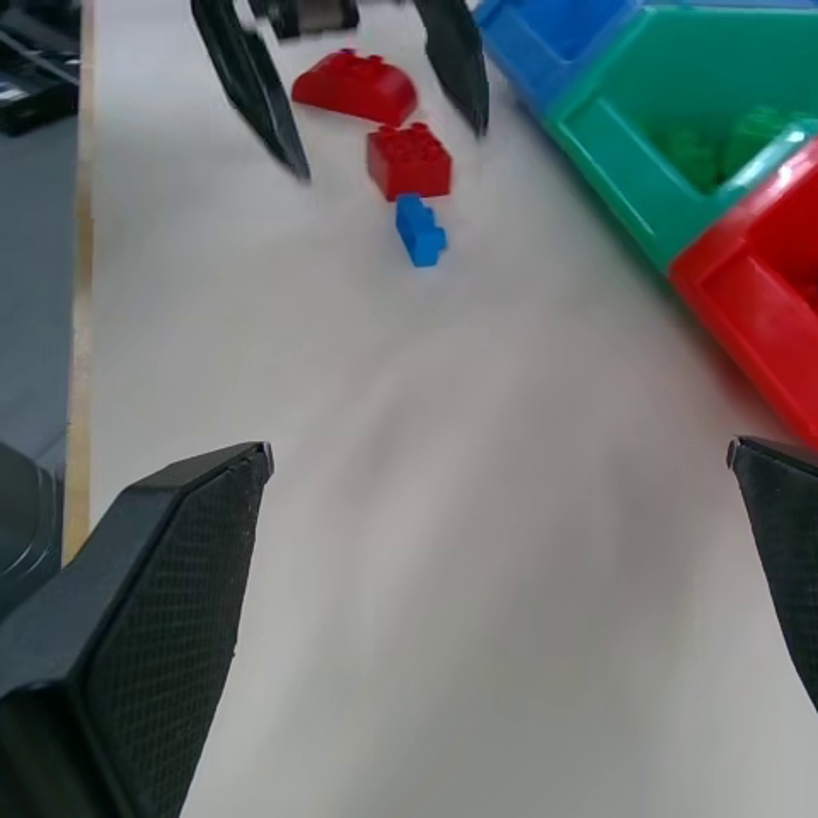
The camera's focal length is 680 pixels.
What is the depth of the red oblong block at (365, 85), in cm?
35.2
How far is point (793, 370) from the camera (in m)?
0.216
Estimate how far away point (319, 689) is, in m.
0.157
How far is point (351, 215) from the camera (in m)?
0.294
